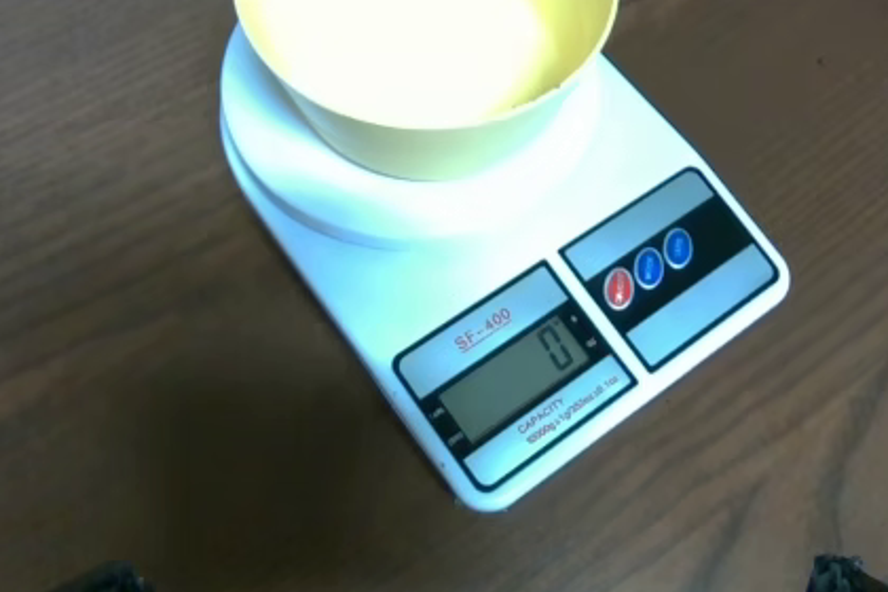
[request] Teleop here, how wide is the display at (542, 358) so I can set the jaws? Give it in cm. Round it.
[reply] 2 centimetres
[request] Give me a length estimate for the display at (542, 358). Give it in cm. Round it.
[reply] 5 centimetres
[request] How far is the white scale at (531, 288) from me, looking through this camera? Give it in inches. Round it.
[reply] 10 inches
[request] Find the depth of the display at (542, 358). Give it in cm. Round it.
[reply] 24 centimetres
